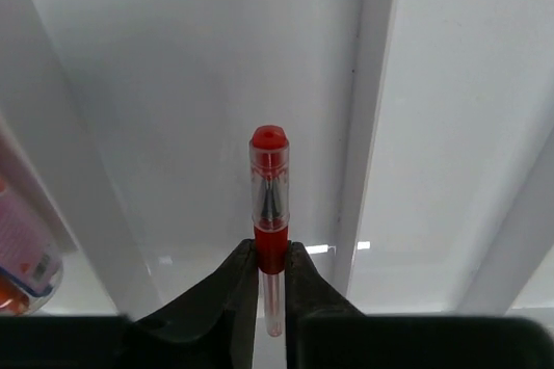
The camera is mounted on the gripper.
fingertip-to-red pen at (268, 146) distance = 5.1 centimetres
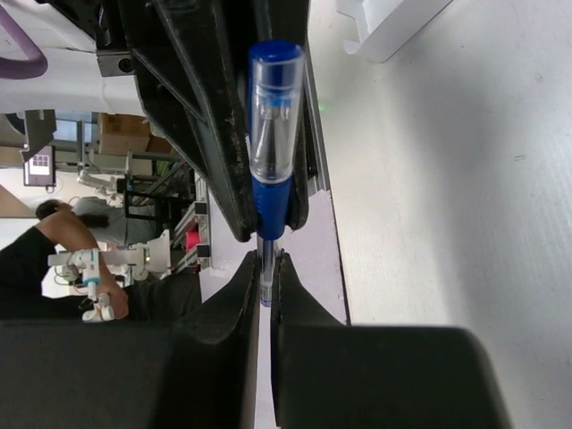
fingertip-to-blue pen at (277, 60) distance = 9.5 centimetres
